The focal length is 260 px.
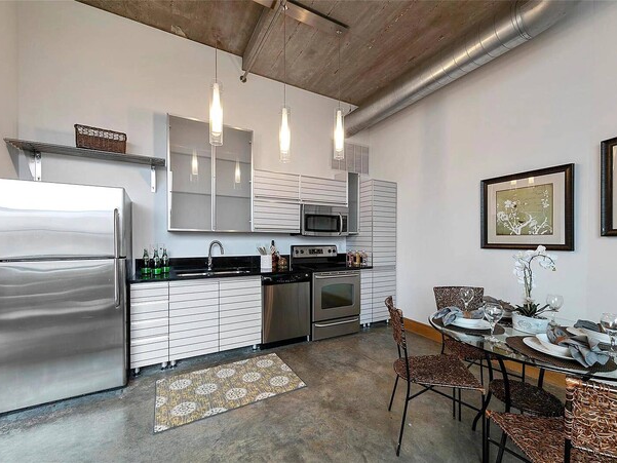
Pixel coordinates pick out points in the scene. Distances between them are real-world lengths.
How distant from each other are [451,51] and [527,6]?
64 cm

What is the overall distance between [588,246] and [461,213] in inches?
46.5

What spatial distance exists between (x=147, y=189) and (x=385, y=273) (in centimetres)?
347

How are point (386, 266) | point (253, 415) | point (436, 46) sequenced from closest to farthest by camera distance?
point (253, 415)
point (436, 46)
point (386, 266)

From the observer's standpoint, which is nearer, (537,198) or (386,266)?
(537,198)

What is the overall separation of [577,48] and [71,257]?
463cm

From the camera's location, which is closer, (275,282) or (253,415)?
(253,415)

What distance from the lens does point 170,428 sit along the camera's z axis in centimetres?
185

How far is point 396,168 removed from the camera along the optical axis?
4.17 m

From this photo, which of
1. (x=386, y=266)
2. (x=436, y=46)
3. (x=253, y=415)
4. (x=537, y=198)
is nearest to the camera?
(x=253, y=415)

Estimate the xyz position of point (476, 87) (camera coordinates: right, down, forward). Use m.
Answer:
(1.97, -1.68, 3.07)

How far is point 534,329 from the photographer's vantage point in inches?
62.7

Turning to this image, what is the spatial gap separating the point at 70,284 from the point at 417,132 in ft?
14.2

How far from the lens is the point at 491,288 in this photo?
9.54 ft

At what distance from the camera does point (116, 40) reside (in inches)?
118

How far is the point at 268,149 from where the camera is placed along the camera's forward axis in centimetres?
389

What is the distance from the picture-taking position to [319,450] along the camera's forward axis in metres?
1.69

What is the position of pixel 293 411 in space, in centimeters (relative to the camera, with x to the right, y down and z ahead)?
(-12, 141, 206)

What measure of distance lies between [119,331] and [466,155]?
13.5ft

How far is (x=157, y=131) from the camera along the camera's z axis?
3.19 meters

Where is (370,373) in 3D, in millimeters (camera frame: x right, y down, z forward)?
(626, 1438, 2657)

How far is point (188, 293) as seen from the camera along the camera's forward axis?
274 centimetres
